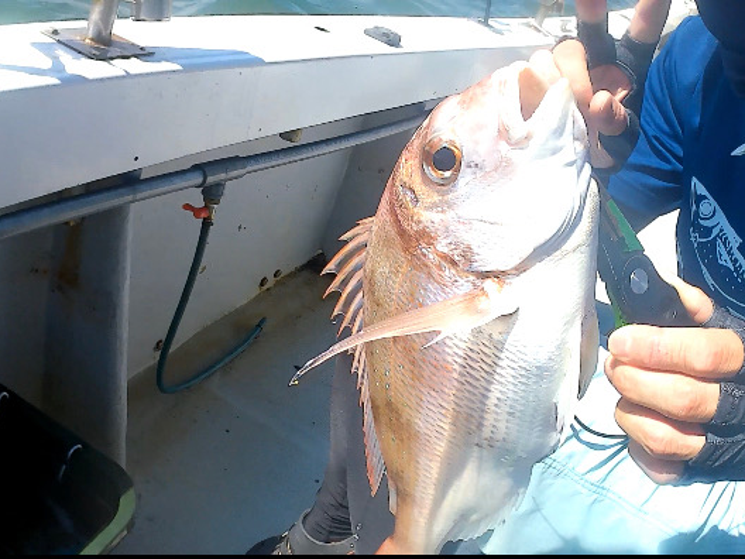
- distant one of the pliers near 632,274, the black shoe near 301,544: The black shoe
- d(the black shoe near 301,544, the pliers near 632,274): 35.2 centimeters
